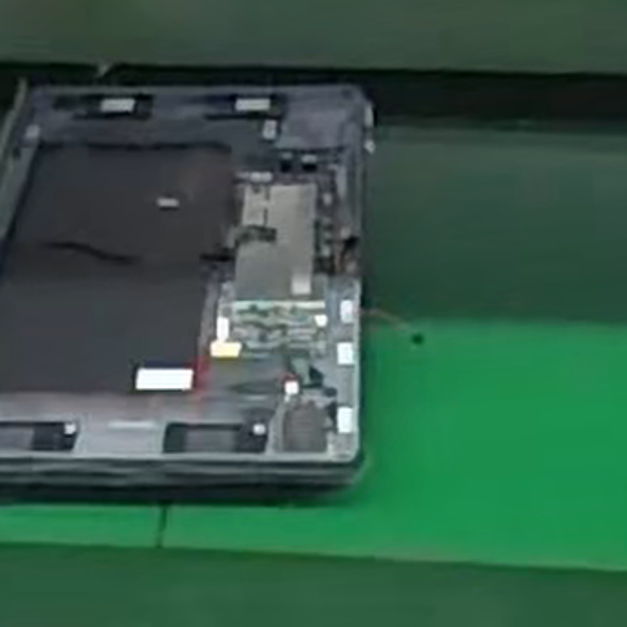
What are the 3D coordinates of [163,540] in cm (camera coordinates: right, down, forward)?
(-5.3, 7.9, 50.6)

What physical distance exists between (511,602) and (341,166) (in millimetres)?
236

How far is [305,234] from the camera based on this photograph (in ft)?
1.963

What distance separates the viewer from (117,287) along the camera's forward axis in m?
0.578

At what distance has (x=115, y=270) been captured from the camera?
58.6 centimetres

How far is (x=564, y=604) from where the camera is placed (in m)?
0.471

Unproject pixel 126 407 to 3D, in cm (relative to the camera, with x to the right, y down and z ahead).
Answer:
(-6.9, 3.4, 52.4)

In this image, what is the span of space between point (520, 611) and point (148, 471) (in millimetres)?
135

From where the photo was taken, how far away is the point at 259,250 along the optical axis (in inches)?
23.28

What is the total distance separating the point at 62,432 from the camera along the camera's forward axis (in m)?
0.512

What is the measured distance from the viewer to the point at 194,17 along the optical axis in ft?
3.619

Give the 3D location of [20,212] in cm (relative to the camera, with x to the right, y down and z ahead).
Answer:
(-12.8, -4.4, 61.7)

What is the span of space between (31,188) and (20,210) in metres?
0.017

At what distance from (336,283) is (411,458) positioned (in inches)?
2.96

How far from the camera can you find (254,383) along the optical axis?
53.2cm

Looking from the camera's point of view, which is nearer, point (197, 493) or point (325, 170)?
point (197, 493)

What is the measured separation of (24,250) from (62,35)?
0.562 metres

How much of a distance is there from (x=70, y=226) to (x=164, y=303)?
68 mm

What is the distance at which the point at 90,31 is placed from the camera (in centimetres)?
110.6

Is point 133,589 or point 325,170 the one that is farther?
point 325,170
